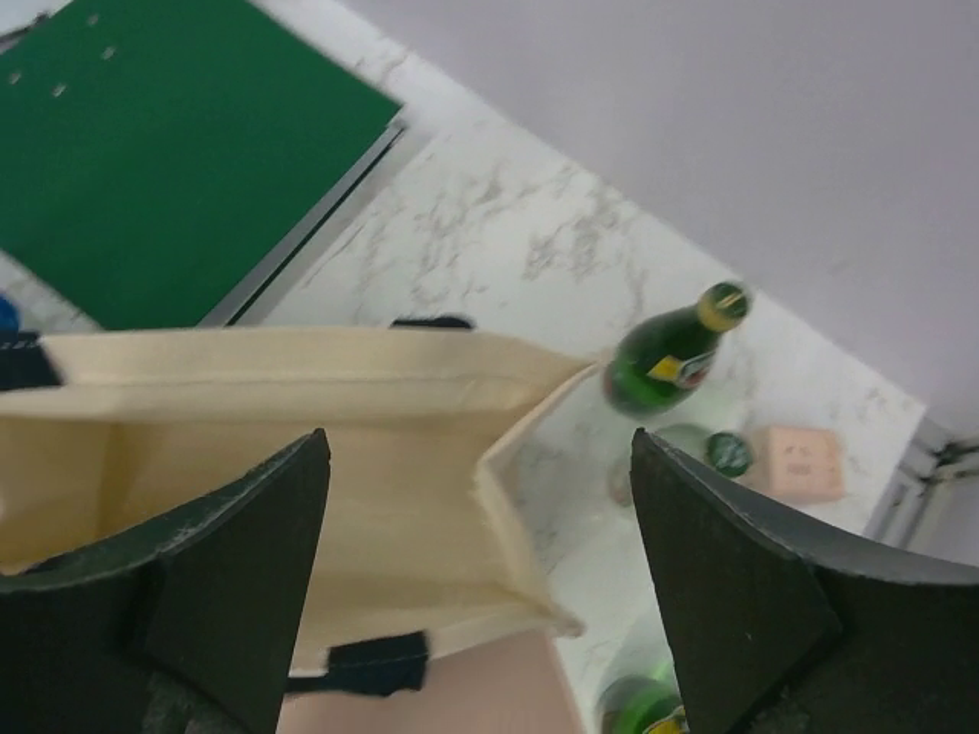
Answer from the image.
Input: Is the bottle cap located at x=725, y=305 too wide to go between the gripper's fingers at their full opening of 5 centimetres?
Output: No.
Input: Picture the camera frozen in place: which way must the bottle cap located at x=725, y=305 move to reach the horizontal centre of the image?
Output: left
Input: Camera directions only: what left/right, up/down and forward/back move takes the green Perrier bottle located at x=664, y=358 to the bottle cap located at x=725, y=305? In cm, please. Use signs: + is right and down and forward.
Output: (+1.8, -3.0, -6.0)
